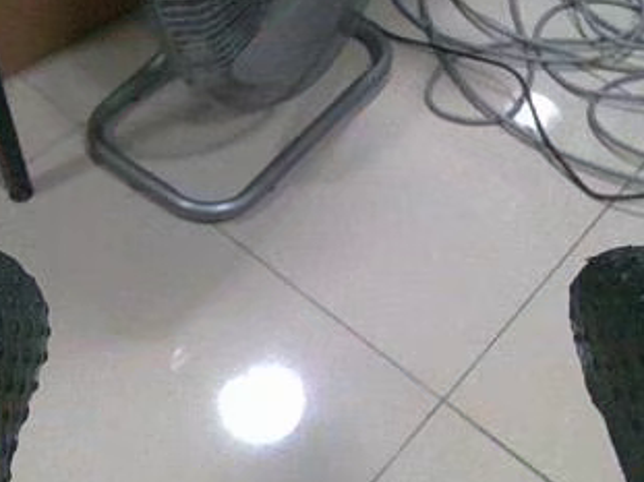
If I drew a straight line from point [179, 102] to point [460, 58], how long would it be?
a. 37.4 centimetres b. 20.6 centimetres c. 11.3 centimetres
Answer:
a. 37.4 centimetres
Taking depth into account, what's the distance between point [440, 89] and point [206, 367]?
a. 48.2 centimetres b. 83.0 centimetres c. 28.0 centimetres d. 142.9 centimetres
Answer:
a. 48.2 centimetres
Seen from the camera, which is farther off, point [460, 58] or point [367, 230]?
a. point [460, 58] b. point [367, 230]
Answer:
a. point [460, 58]
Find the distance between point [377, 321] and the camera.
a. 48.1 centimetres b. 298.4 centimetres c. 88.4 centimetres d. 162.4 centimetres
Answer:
c. 88.4 centimetres
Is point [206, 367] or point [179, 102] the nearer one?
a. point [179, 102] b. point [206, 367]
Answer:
b. point [206, 367]
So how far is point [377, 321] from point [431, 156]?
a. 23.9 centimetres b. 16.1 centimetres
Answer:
a. 23.9 centimetres
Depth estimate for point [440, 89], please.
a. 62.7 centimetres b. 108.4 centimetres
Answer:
b. 108.4 centimetres
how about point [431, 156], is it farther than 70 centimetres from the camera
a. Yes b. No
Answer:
a. Yes
